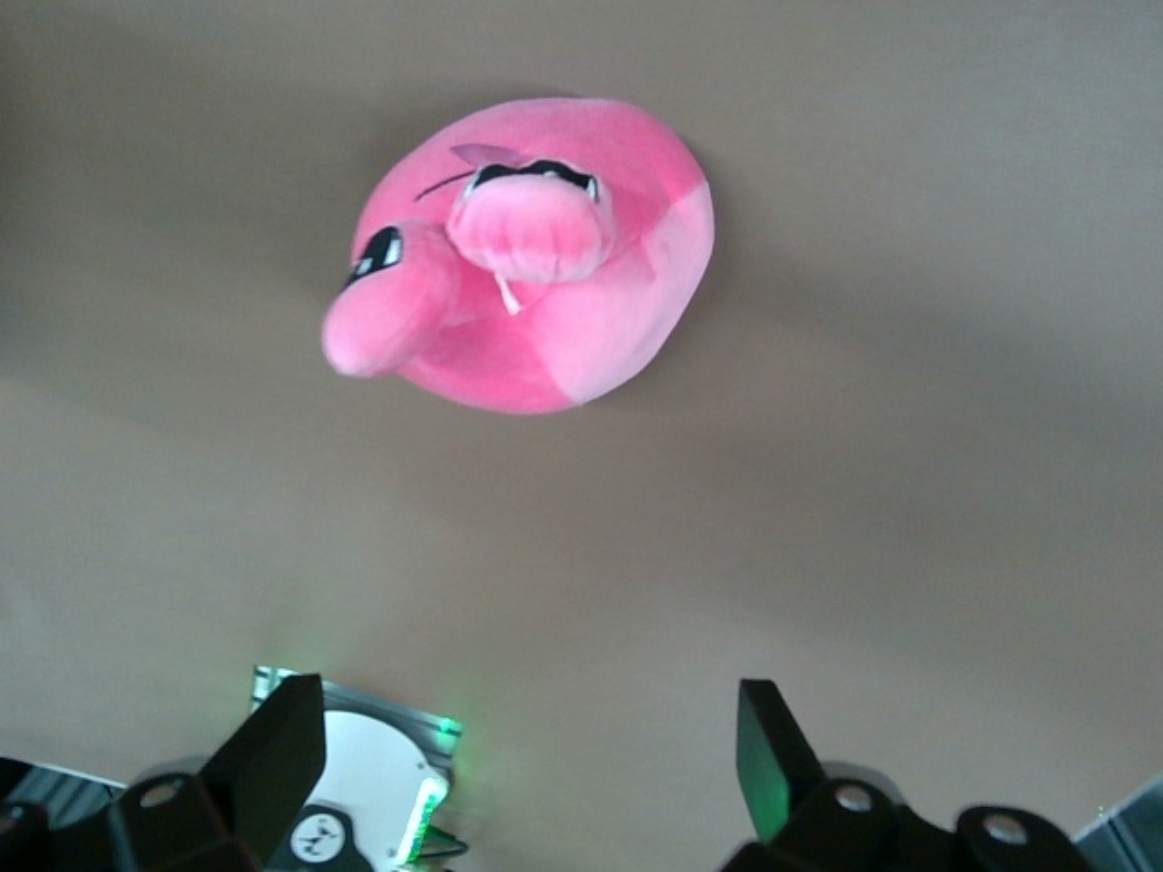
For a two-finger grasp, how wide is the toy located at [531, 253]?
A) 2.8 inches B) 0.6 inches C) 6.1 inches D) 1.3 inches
C
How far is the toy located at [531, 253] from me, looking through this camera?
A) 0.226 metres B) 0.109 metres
A
